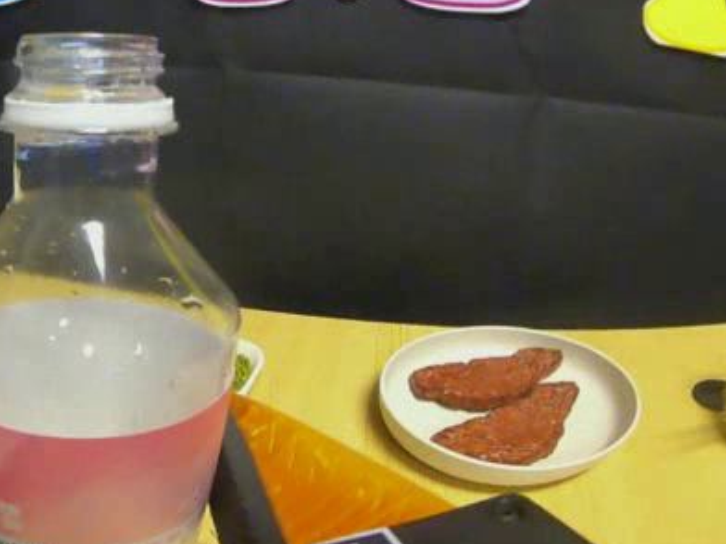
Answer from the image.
(1) Is point (293, 506) nearer the camera than point (323, 247), or is it the reverse?
Solution: Point (293, 506)
(2) In the actual world, point (293, 506) is how far from point (436, 524)? No need to be exact.
Solution: About 1 inch
(3) Tell me the distance from the camera to point (436, 524). No need to be exact.
Solution: About 4 inches
(4) Say the depth of point (382, 317). No need to be exact.
Solution: About 26 inches
(5) How far off is point (323, 247) from point (569, 124)? No need to be exact.
Solution: About 11 inches
(6) How far off is point (382, 317) from point (65, 117)? No need to be exact.
Solution: About 23 inches
